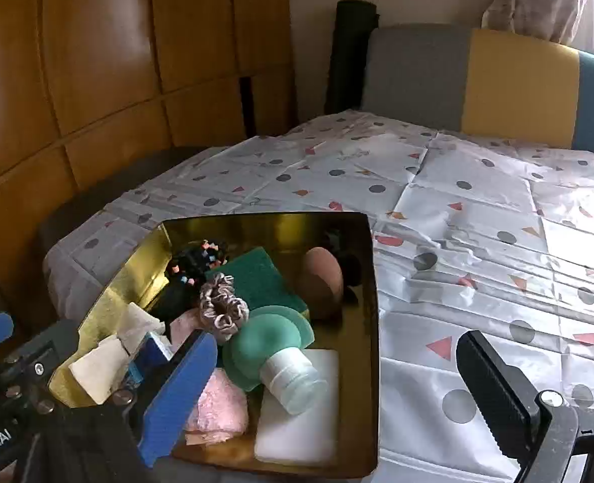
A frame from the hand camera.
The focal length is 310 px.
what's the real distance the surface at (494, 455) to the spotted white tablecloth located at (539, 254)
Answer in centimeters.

About 29.1 cm

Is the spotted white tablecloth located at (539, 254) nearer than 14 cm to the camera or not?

No

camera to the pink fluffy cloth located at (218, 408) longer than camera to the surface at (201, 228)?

No

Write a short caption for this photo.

Gold box of small items before a gripper

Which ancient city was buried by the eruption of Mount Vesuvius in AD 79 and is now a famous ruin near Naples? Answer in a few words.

Pompeii

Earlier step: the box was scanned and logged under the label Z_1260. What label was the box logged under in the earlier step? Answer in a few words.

Z_1260

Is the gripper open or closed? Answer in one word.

Open

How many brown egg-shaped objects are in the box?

One

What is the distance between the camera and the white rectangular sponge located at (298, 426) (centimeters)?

About 18.9 cm

